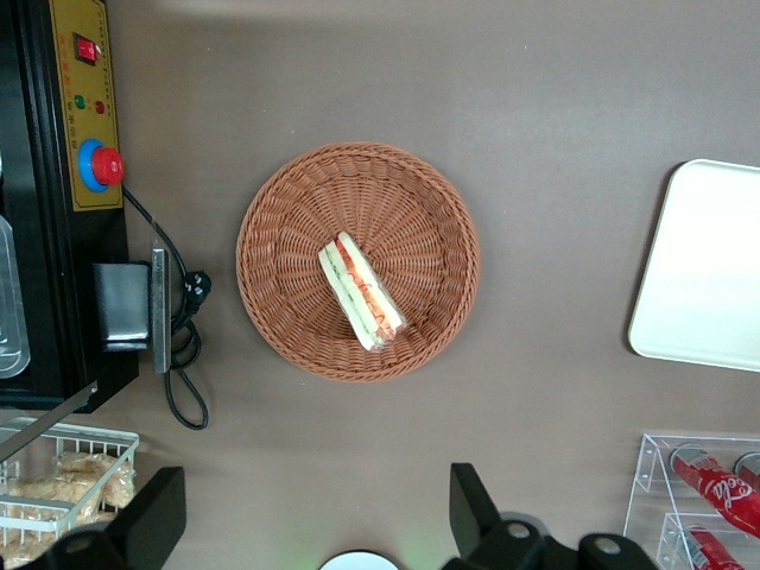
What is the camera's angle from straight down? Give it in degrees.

12°

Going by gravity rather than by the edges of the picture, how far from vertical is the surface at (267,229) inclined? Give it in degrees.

32°

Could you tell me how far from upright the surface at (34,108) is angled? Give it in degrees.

34°

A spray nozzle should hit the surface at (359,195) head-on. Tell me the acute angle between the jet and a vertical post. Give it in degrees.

4°

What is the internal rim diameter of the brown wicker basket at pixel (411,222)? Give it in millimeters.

271 mm

